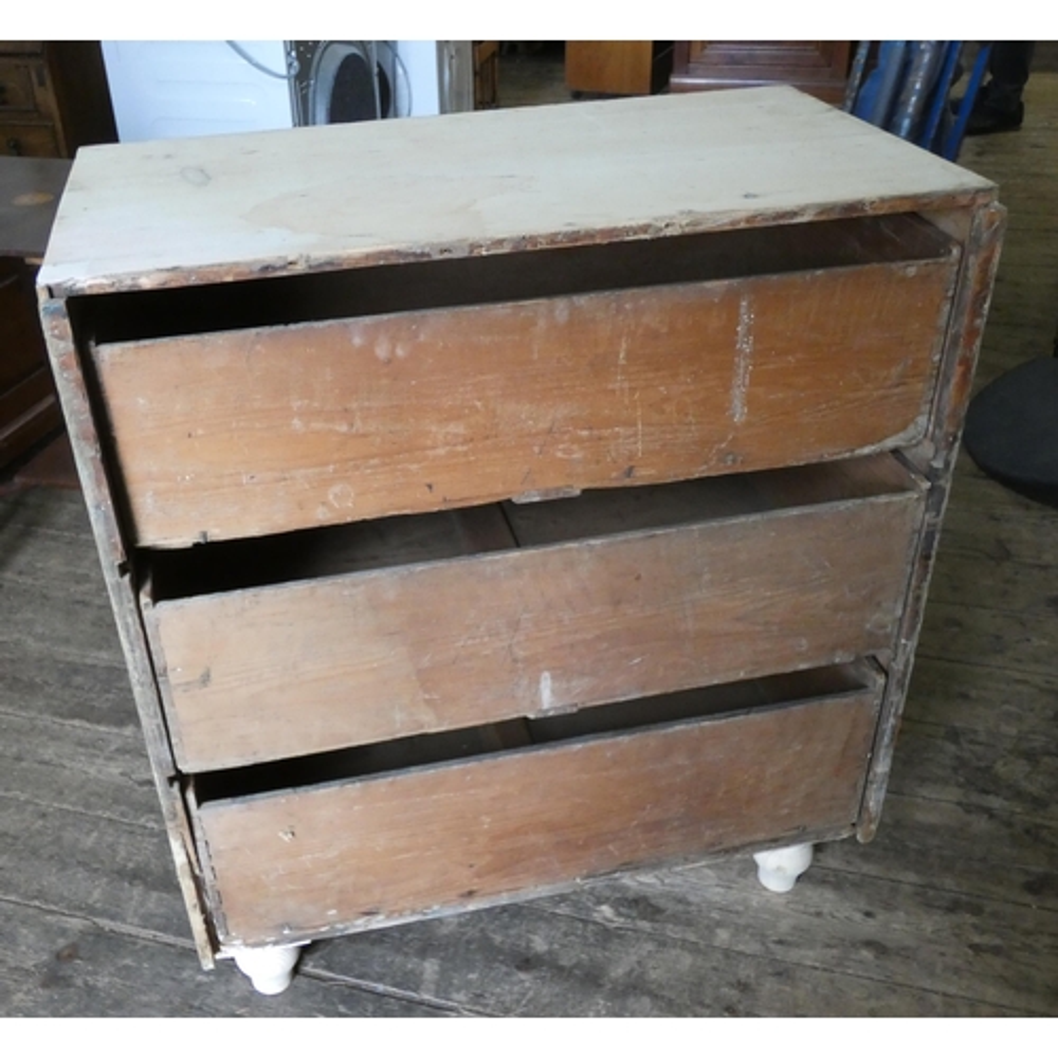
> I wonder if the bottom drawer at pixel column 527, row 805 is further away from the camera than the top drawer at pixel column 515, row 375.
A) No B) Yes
B
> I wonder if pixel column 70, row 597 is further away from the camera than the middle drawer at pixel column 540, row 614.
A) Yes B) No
A
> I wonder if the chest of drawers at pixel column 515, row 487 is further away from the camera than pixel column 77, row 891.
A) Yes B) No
B
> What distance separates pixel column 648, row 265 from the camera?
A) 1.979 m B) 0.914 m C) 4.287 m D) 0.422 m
A
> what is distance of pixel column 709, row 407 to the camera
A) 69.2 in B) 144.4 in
A
